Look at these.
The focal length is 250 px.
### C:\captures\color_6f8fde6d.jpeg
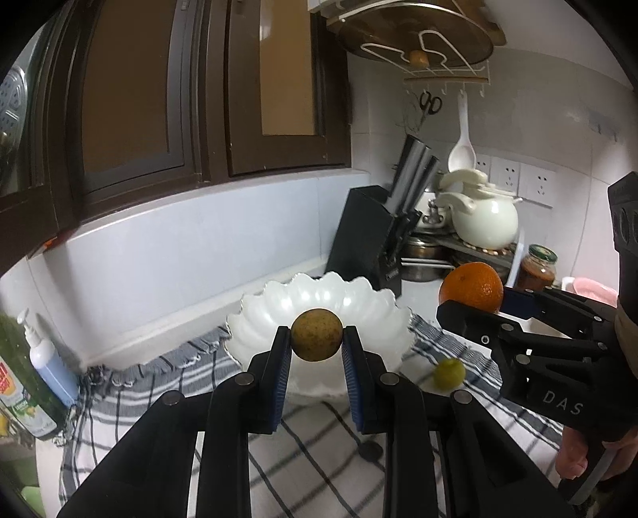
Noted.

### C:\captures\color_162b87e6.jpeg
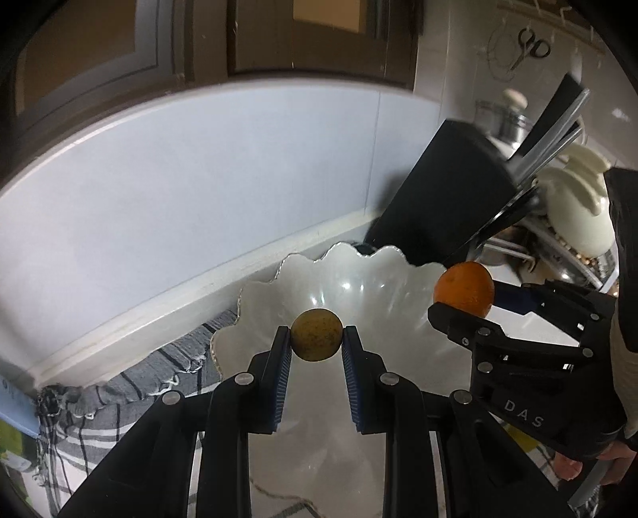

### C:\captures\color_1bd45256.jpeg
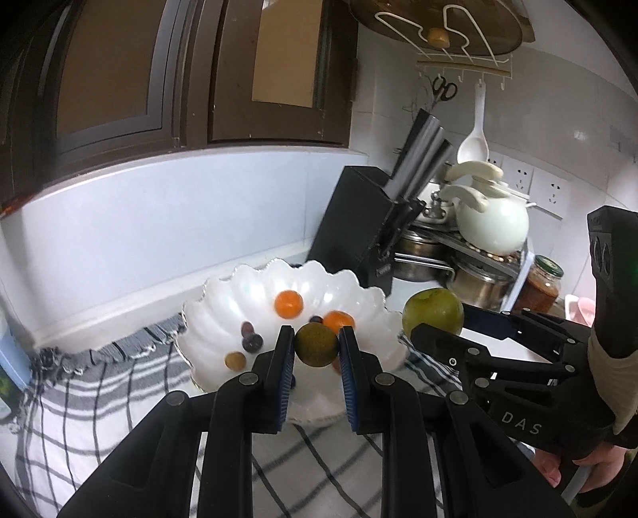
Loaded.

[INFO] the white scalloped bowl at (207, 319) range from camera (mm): 311
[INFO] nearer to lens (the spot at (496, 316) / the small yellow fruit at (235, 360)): spot at (496, 316)
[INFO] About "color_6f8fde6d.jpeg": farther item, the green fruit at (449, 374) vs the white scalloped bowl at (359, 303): white scalloped bowl
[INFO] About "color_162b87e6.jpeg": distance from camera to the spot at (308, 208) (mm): 310
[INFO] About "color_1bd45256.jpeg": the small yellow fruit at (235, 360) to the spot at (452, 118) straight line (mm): 612
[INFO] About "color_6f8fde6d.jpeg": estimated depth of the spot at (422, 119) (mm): 490
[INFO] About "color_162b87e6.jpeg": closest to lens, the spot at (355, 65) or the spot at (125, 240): spot at (125, 240)
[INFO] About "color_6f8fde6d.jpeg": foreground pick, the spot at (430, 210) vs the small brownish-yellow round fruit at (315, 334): small brownish-yellow round fruit at (315, 334)
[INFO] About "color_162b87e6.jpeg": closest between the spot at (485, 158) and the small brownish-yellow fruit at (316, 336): small brownish-yellow fruit at (316, 336)
